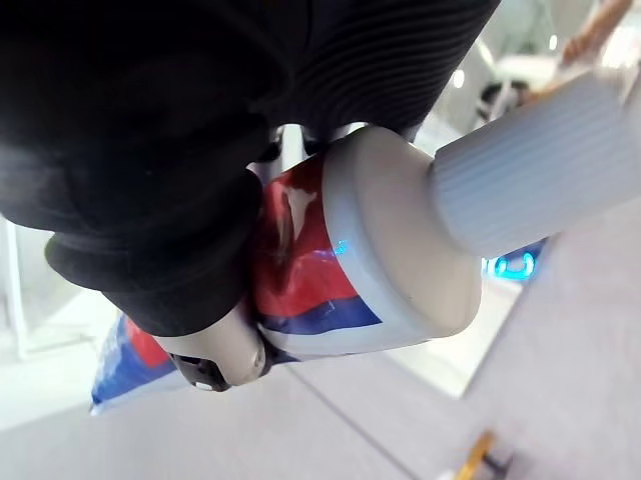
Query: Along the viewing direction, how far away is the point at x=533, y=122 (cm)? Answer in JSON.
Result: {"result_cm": 6.0}
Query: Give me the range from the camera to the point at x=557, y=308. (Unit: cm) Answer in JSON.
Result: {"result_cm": 42.3}
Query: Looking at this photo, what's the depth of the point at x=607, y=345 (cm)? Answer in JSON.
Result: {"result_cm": 38.8}
